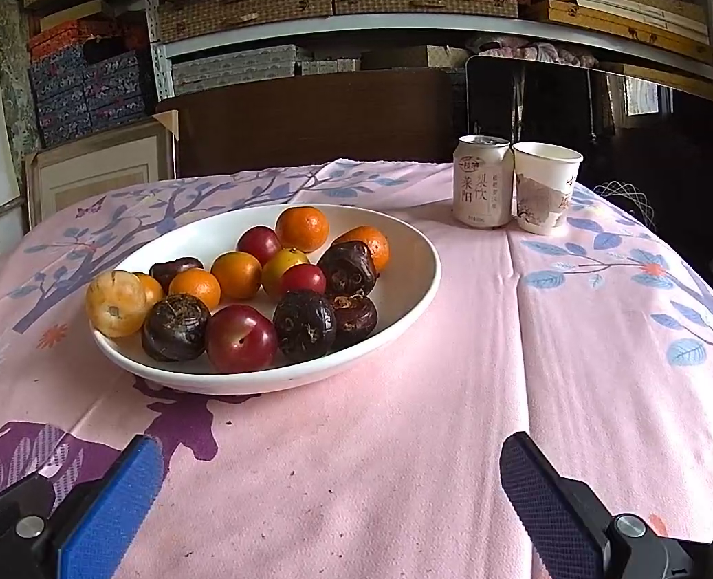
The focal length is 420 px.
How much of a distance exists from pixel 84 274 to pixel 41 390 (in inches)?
7.67

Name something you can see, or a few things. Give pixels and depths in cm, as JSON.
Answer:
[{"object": "drink can", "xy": [483, 182], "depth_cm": 40.3}, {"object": "white bowl", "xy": [399, 291], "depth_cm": 30.1}, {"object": "paper cup", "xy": [545, 188], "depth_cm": 37.6}, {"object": "pale yellow-orange fruit", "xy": [115, 302], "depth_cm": 23.2}]

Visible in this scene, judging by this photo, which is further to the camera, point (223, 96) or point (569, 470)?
point (223, 96)

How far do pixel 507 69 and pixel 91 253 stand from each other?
1050 mm

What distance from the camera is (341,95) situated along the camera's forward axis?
1.125 meters

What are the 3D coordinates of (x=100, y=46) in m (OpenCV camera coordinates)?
(-0.934, -0.935, 1.178)

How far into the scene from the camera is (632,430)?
18.2cm

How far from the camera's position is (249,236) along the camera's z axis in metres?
0.330

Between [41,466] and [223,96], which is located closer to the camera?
[41,466]

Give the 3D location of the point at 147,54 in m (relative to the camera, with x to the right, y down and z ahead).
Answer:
(-0.678, -0.800, 1.131)

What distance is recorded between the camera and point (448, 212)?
0.471m

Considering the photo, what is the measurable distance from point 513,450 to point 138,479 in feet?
0.324

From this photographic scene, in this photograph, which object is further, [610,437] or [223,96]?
[223,96]

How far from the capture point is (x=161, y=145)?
114.2 cm

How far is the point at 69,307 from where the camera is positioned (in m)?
0.330

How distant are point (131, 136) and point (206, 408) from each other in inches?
48.54

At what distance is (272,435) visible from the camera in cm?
20.8

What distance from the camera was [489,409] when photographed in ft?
0.701
